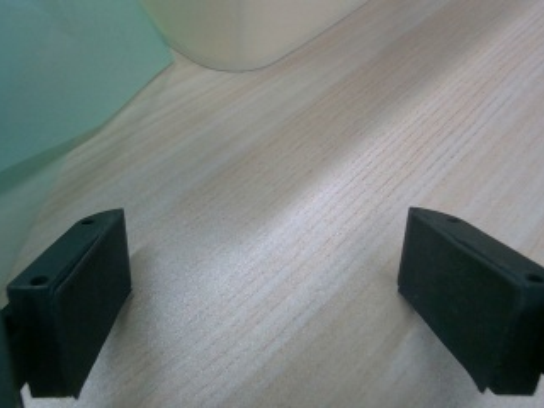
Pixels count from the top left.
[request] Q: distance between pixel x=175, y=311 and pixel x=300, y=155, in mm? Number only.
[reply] 66
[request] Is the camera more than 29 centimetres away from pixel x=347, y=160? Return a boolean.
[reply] false
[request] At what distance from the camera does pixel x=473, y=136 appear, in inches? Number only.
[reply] 5.5
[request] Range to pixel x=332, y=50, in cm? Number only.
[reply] 15.7
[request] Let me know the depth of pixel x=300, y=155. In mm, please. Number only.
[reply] 129
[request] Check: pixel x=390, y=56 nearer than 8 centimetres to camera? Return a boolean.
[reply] false
